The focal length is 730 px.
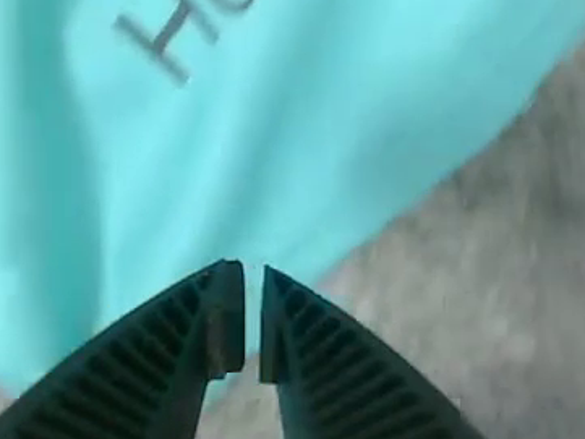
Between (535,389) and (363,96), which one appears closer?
(363,96)

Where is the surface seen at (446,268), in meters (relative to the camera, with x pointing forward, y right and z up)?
(0.186, 0.039, -0.012)

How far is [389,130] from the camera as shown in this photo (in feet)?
0.57

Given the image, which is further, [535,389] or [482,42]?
[535,389]

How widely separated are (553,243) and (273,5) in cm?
9.2

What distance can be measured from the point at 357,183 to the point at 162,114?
4.9 centimetres

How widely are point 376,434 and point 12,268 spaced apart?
12.0 centimetres

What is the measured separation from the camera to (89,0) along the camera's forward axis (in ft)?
0.52

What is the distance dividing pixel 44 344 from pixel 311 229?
2.93 inches

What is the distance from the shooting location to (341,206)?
18.0 centimetres

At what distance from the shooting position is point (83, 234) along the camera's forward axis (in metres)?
0.18

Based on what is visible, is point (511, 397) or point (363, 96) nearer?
point (363, 96)

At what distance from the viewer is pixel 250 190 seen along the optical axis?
177 millimetres

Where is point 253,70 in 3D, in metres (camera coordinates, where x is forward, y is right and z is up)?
(0.166, -0.009, 0.034)

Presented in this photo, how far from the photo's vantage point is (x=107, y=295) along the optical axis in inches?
7.31

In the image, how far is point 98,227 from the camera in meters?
0.18

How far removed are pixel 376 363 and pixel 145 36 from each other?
9.5 cm

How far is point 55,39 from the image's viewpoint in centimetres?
16.1

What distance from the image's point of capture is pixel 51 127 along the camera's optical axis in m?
0.17

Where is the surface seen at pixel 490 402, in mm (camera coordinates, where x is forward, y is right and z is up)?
(203, 54, -49)

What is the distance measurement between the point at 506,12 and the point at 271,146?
0.204 ft
